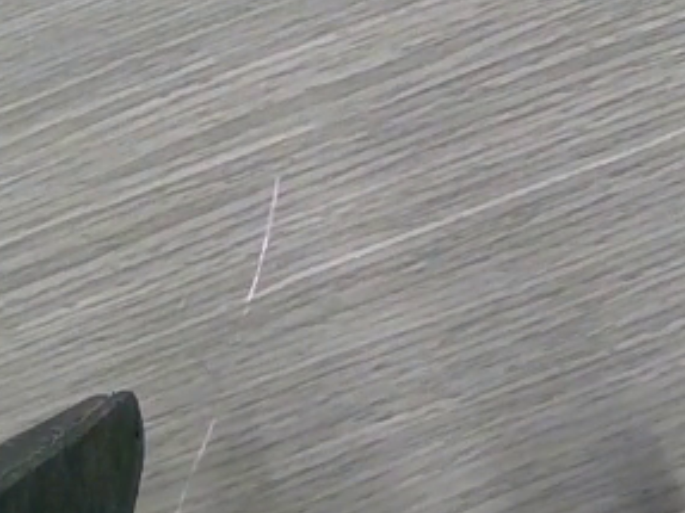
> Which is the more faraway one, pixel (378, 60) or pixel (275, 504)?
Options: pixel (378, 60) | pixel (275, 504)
pixel (378, 60)
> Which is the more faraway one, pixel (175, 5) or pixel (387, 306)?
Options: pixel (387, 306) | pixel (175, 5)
pixel (175, 5)
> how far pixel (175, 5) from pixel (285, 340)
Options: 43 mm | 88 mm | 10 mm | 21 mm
88 mm
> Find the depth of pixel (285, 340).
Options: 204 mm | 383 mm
204 mm
